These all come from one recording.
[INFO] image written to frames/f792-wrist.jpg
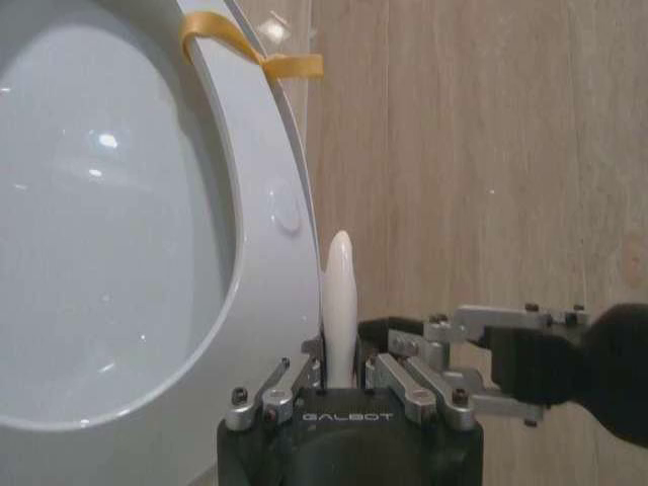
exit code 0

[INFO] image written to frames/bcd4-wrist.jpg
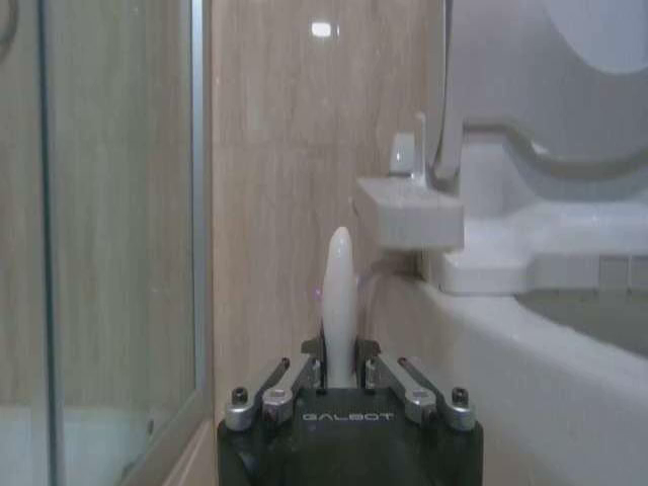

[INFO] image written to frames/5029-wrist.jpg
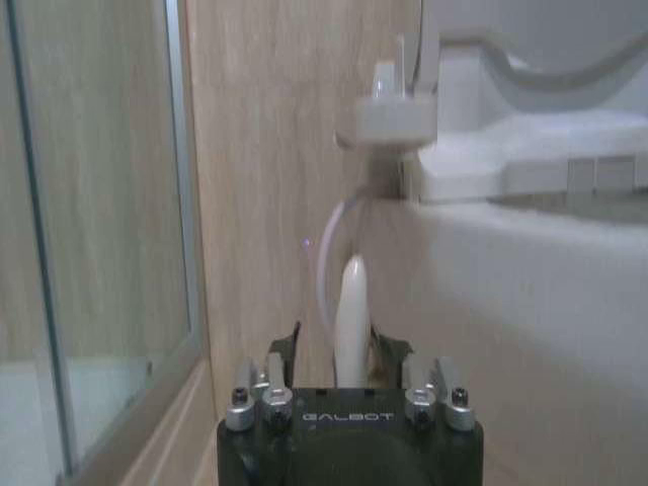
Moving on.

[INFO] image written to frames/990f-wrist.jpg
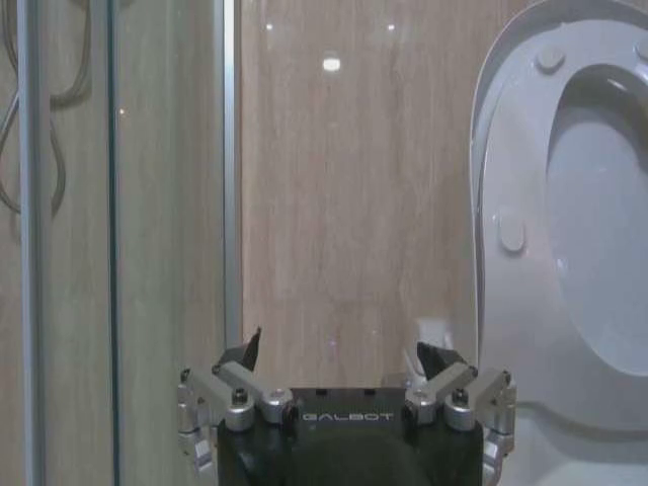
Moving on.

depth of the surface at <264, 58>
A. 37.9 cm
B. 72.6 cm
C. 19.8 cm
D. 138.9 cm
B
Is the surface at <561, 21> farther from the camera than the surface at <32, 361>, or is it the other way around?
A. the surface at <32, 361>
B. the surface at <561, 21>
B
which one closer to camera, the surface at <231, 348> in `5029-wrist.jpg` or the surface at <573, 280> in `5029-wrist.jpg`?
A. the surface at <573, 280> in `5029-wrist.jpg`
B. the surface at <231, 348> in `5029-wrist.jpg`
A
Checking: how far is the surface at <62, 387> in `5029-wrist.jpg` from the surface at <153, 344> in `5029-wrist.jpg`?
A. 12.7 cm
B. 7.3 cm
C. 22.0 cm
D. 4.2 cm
C
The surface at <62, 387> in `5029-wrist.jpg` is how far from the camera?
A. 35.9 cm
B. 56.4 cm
A
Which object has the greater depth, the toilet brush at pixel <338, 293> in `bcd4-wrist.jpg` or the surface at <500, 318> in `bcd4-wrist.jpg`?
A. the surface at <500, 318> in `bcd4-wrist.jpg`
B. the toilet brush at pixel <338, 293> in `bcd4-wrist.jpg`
A
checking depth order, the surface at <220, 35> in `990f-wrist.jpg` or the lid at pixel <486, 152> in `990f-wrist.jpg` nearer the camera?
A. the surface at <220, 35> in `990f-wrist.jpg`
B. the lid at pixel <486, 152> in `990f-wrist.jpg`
B
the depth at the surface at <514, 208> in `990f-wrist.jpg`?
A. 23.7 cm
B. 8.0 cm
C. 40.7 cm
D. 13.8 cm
C
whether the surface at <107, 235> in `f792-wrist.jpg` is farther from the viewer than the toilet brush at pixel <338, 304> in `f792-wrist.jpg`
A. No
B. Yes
B
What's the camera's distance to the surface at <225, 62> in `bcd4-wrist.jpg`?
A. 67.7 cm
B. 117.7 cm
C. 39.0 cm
A
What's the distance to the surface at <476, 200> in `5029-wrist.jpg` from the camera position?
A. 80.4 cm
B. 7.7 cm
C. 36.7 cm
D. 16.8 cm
C
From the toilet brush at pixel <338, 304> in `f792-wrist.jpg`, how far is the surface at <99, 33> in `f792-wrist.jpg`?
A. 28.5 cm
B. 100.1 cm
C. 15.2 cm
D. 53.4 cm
A
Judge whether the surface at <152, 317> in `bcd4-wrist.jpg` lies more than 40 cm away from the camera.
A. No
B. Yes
B
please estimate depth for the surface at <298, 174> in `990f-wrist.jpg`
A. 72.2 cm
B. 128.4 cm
A
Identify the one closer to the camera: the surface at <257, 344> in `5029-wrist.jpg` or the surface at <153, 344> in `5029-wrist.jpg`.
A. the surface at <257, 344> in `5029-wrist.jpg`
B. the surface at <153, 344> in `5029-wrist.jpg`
B
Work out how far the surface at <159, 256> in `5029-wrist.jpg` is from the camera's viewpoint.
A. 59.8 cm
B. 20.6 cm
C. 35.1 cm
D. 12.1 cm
A
